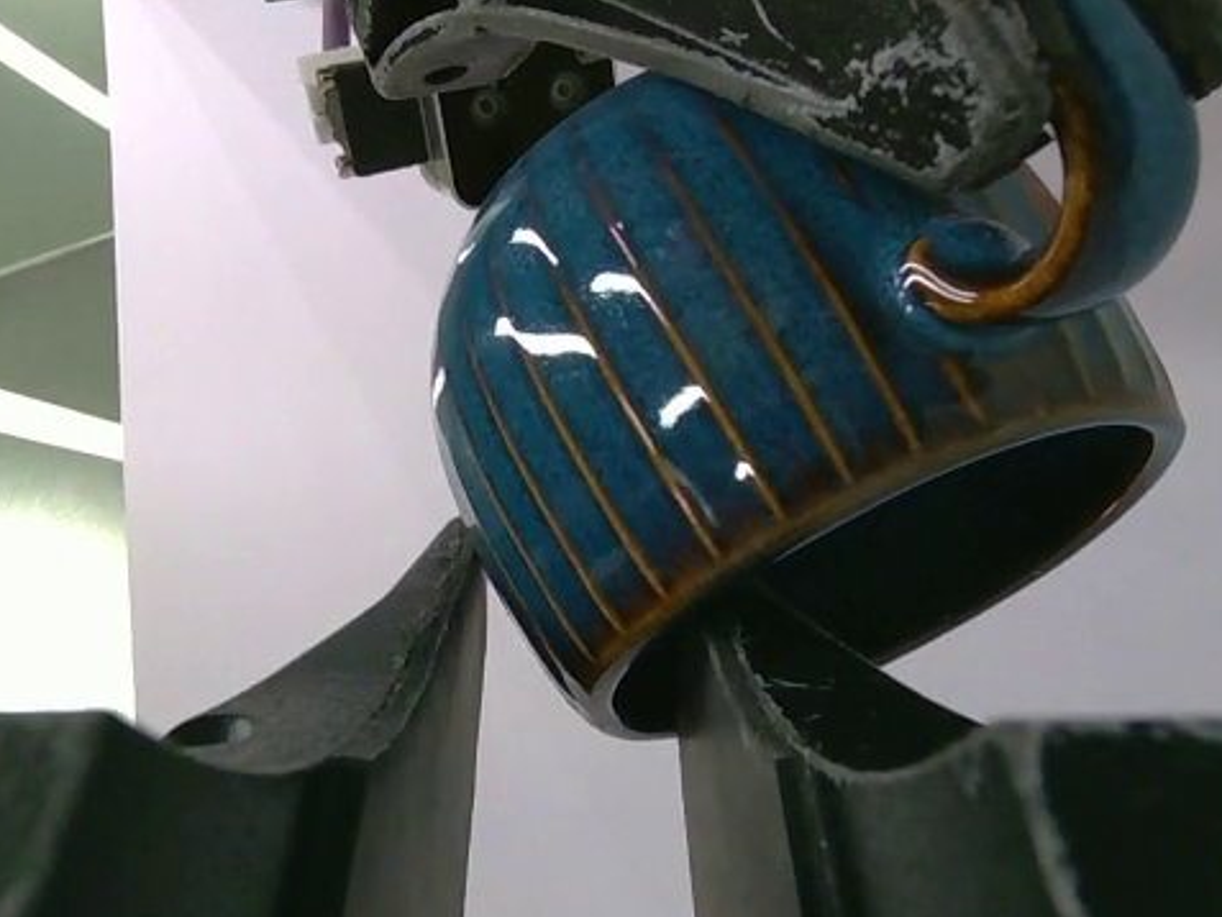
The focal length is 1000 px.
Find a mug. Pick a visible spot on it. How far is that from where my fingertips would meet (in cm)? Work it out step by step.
Where the fingertips would meet: at (585, 532), depth ≈ 14.9 cm
Mug: at (733, 354), depth ≈ 10.0 cm
Ahead = object depth - fingertip depth = 10.0 - 14.9 = -4.9 cm
Right of the fingertips ≈ 1.5 cm
Down from the fingertips ≈ -2.3 cm
Straight-line distance = √(ahead² + right² + down²) = √((-4.9)² + 1.5² + (-2.3)²) = 5.6 cm
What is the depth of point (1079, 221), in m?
0.082
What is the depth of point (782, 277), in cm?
9.9
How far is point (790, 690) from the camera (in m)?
0.081
